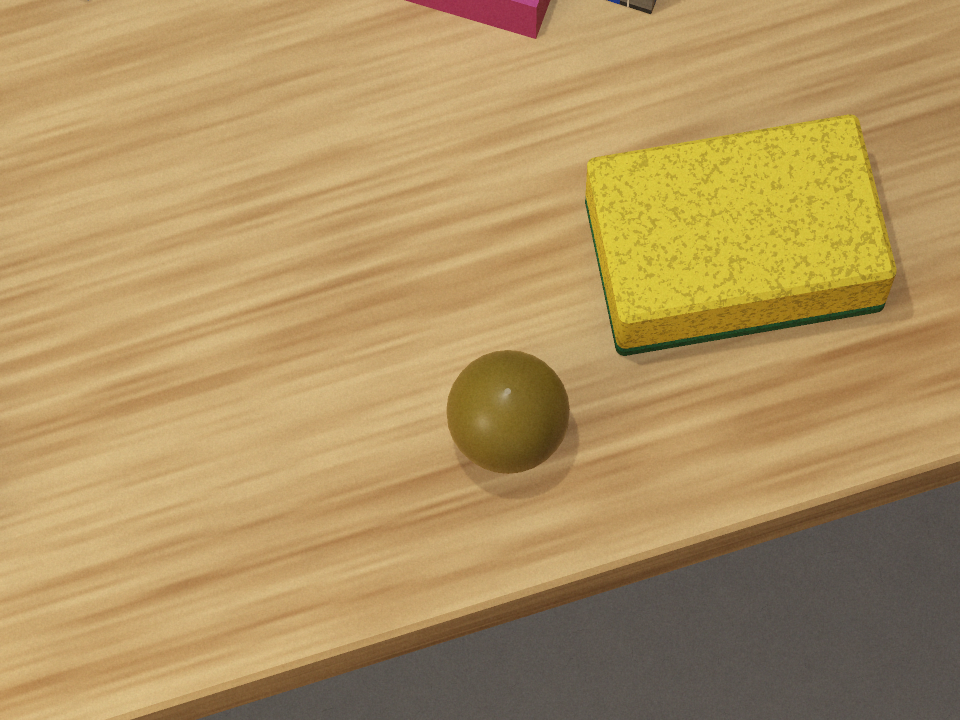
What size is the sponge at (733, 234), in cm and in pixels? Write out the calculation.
Actual size ~ 9.4 cm
Endpoints: (597, 258), (881, 209)
Size in the image = sqrt((881 - 597)**2 + (258 - 209)**2) = 288 px
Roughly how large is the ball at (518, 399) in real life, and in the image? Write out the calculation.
Actual size ~ 3.9 cm
Endpoints: (464, 454), (551, 368)
Size in the image = sqrt((551 - 464)**2 + (454 - 368)**2) = 122 px
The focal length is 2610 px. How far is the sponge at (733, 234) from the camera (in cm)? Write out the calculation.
Distance from the camera = focal length * actual size / size in the image = 2610 * 9.4 / 288 = 85.2 cm
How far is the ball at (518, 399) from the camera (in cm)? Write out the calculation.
Distance from the camera = focal length * actual size / size in the image = 2610 * 3.9 / 122 = 83.4 cm
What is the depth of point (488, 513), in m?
0.852
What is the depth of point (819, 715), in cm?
159.5
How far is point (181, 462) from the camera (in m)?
0.860
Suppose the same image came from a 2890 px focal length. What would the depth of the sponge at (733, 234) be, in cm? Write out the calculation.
Distance from the camera = focal length * actual size / size in the image = 2890 * 9.4 / 288 = 94.3 cm
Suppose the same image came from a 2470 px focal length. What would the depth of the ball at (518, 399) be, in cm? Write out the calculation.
Distance from the camera = focal length * actual size / size in the image = 2470 * 3.9 / 122 = 79.0 cm
